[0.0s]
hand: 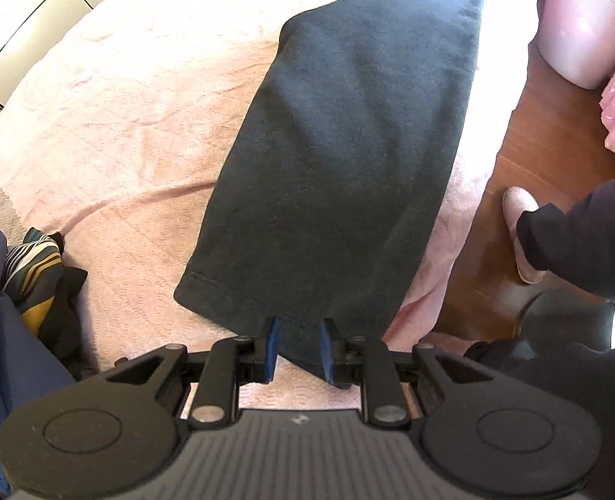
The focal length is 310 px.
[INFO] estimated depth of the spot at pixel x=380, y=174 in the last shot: 22.0 cm
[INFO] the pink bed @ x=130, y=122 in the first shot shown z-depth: 35.9 cm
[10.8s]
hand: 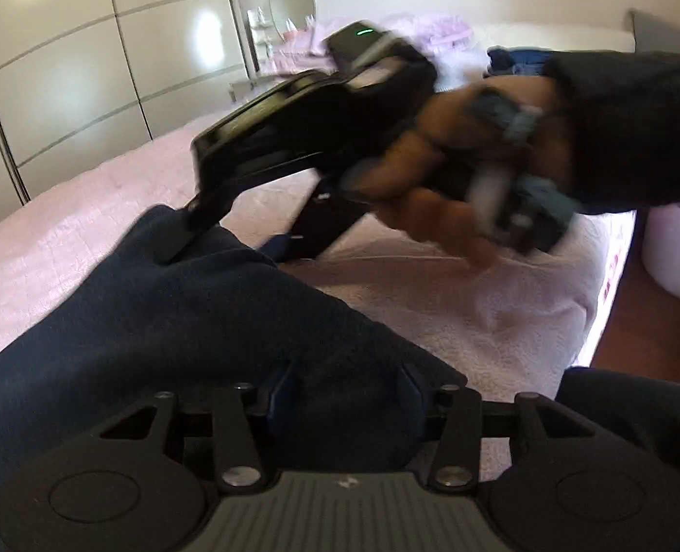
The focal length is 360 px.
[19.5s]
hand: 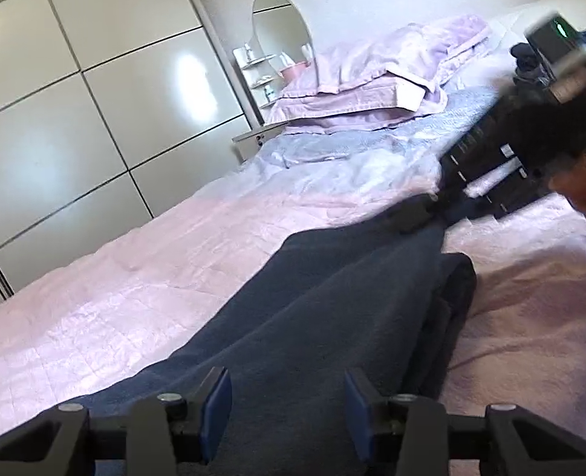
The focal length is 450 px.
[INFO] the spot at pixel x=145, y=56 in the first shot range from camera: 41.2 cm
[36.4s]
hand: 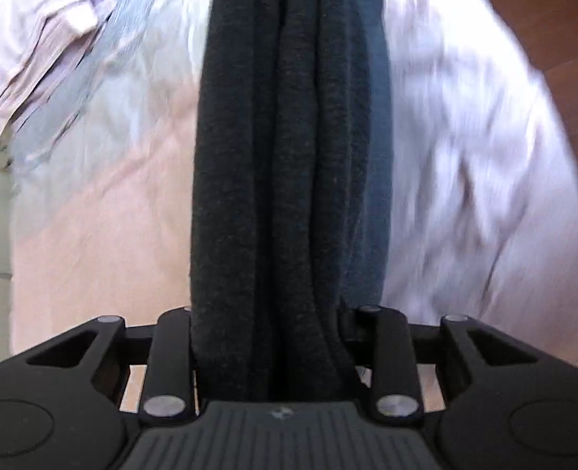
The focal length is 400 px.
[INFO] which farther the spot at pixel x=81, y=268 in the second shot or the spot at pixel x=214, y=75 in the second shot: The spot at pixel x=214, y=75 in the second shot
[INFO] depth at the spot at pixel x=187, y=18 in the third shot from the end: 170.0 cm
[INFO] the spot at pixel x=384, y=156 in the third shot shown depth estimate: 97.0 cm
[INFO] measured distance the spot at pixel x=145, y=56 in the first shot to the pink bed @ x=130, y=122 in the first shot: 17.2 cm
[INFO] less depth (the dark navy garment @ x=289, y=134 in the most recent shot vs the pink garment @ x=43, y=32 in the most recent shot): The dark navy garment
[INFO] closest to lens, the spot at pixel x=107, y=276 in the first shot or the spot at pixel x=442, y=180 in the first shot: The spot at pixel x=442, y=180 in the first shot
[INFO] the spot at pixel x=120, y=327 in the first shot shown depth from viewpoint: 26.3 cm
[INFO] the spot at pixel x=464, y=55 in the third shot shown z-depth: 116.0 cm
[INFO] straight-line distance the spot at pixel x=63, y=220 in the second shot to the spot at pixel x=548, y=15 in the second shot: 163.7 cm
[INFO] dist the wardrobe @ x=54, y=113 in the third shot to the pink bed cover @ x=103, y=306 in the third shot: 169.0 cm
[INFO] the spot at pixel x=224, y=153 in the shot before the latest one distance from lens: 254.0 cm
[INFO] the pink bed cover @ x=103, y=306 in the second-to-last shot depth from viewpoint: 78.9 cm
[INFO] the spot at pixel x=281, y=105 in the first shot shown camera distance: 25.5 cm
